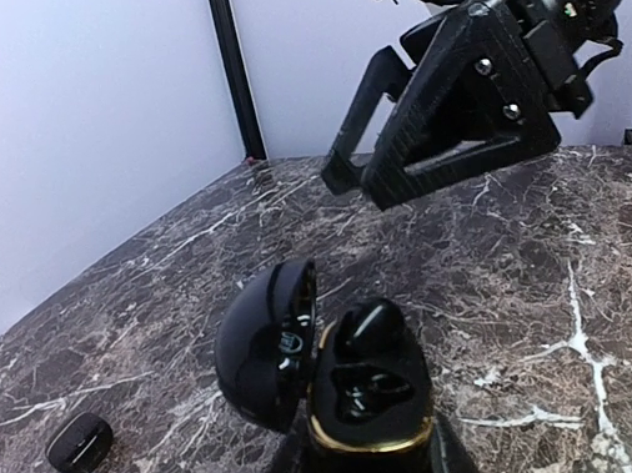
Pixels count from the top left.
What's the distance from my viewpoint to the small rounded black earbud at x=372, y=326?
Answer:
about 9.1 centimeters
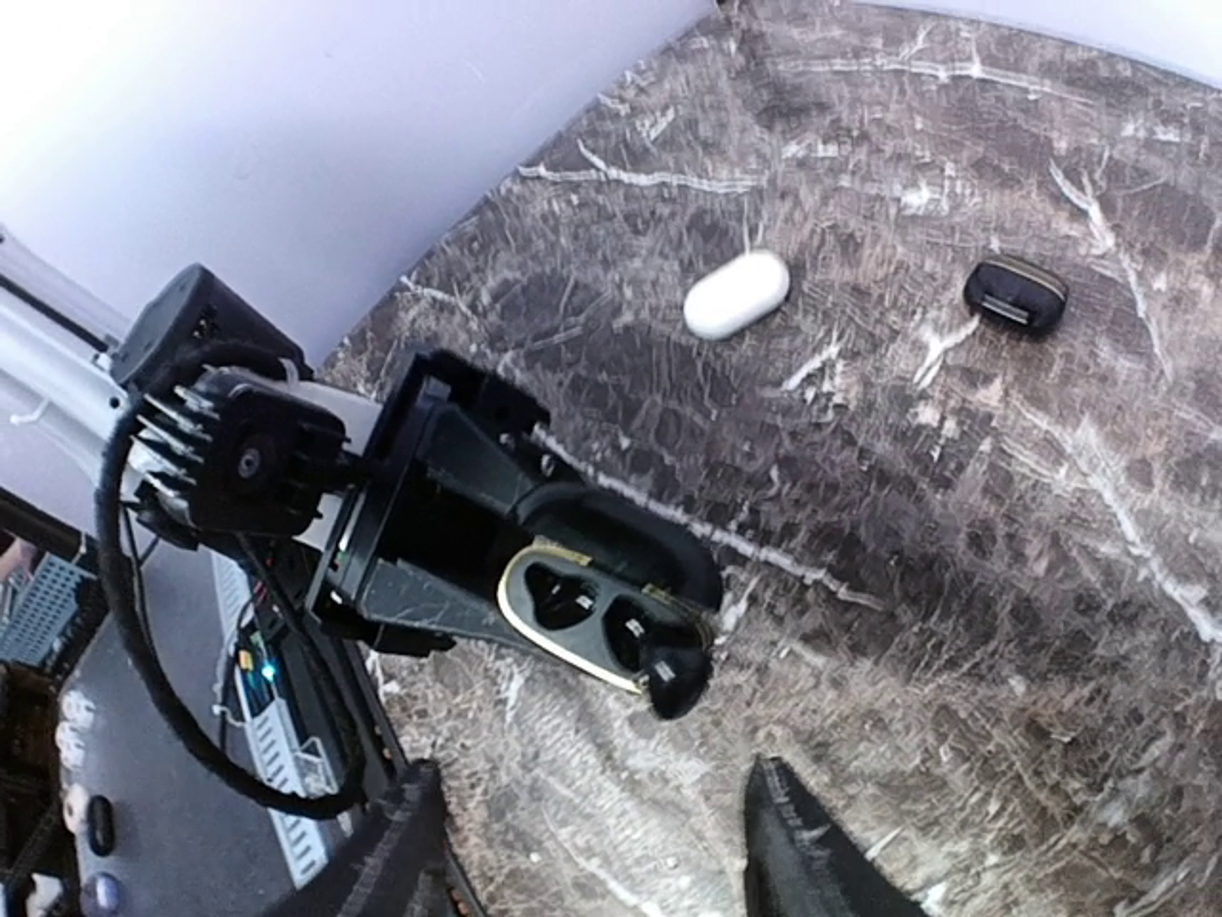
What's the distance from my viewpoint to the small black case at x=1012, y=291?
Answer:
about 27.0 centimeters
